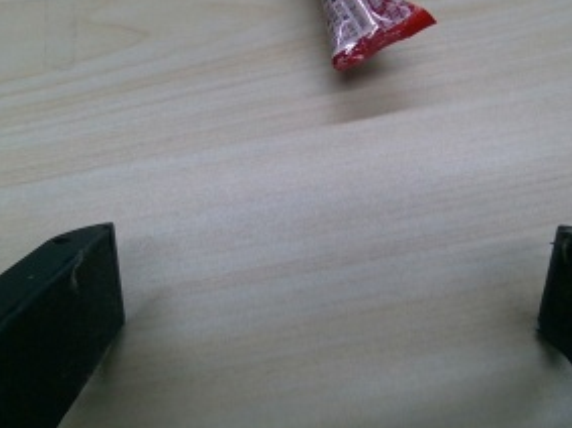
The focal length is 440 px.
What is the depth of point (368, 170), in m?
0.116
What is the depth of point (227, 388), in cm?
9.4
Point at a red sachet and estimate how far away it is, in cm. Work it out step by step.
Location: (368, 15)
Endpoints: (328, 23), (417, 4)
Apparent span = √((417 - 328)² + (23 - 4)²) = 91 px
Actual span ≈ 2.3 cm
Distance = focal length · actual span / apparent span = 440 · 2.3 / 91 = 11.1 cm
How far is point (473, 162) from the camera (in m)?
0.116
